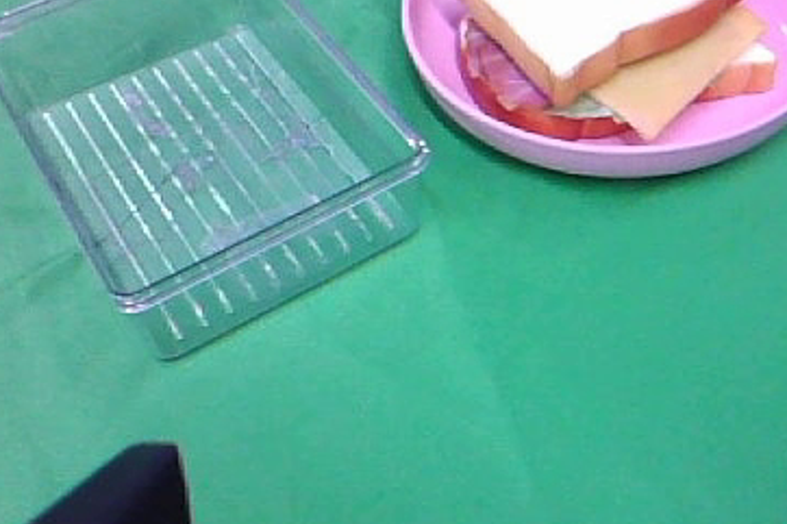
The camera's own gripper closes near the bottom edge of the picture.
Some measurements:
Q: How far forward must the end effector still travel before its fingertips come level with the green cloth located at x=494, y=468?
A: Around 0.236 meters.
Q: sideways offset the green cloth vs gripper
A: Right 0.006 meters.
